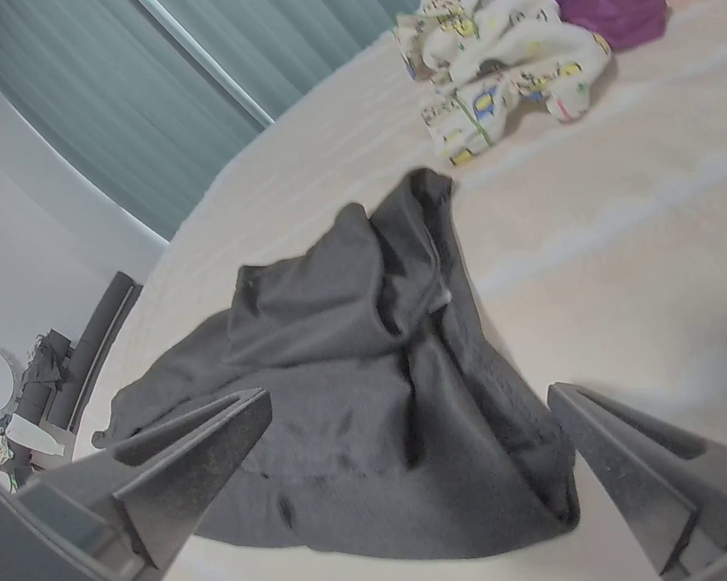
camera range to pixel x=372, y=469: 12.0 cm.
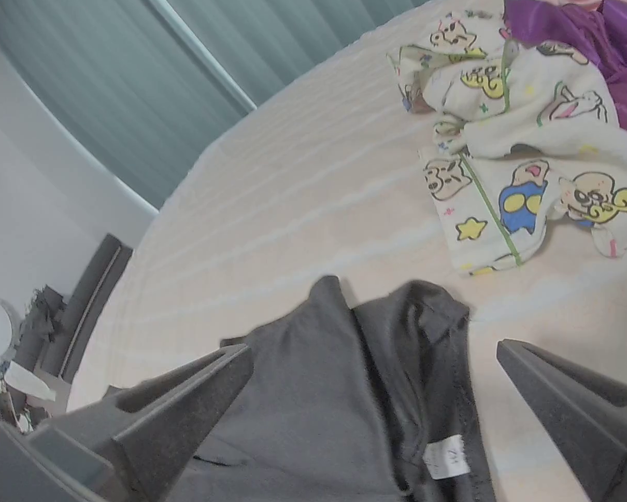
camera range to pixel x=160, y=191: 221.3 cm.
